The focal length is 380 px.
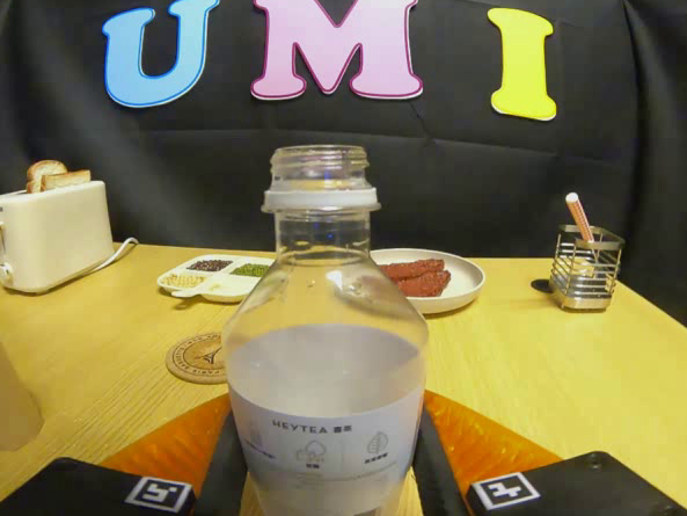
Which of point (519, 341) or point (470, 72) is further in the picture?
point (470, 72)

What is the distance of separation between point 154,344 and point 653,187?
936mm

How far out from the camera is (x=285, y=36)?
0.637 metres

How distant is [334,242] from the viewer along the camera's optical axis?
10.2 cm

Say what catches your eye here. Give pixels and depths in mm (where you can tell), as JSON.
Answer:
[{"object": "divided dish", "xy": [214, 277], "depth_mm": 472}, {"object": "bottle", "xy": [324, 360], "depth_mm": 93}, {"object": "round coaster", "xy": [197, 358], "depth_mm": 278}, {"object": "toaster", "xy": [51, 231], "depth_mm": 458}, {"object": "wire holder", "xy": [586, 266]}]

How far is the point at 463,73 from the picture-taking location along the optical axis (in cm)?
63.4

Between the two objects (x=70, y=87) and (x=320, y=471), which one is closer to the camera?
(x=320, y=471)

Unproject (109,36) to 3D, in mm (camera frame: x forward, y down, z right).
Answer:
(652, -622, -584)

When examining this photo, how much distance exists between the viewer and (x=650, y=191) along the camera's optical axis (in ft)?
2.034

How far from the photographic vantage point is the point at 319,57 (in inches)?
25.48

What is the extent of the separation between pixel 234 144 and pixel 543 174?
2.084 feet

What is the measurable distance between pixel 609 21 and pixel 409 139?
25.20 inches

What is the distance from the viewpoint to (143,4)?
2.037ft

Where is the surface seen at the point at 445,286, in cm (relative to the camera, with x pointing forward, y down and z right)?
(47.2, 4.3, 13.0)

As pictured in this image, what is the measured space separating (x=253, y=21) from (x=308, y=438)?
0.838 metres

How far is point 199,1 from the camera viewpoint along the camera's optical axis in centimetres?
61.6

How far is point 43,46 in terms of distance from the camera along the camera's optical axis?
663mm
